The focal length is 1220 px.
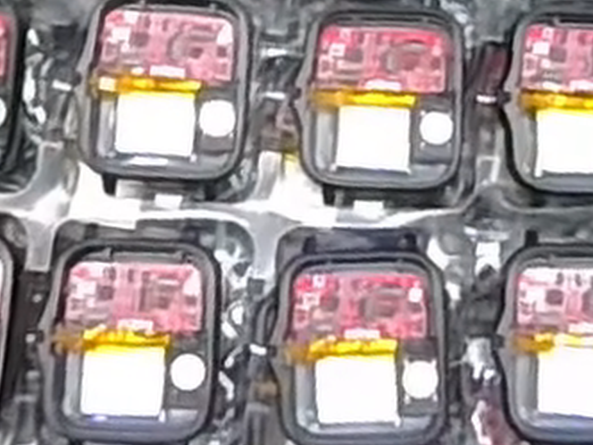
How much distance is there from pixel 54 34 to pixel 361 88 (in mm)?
74

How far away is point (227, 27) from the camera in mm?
278

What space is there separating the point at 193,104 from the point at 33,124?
0.04 meters

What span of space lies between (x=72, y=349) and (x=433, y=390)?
80 millimetres

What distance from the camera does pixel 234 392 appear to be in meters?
0.28

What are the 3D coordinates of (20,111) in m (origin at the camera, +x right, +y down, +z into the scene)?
(-0.063, -0.026, 0.284)

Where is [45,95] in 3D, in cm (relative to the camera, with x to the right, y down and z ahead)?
(-5.9, -3.0, 28.9)

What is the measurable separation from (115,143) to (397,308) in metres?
0.07

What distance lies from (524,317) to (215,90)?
0.09 meters

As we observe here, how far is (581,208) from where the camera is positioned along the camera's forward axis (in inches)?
10.70

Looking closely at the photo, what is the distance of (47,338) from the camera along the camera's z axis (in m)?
0.27

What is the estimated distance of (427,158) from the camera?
278 millimetres

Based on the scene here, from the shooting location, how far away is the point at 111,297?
276 millimetres

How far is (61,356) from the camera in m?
0.28

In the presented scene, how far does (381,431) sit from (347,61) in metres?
0.08

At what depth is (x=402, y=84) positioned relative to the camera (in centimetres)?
28.2

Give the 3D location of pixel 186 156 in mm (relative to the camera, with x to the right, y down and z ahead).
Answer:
(-25, -15, 281)

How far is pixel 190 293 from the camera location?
0.28 metres
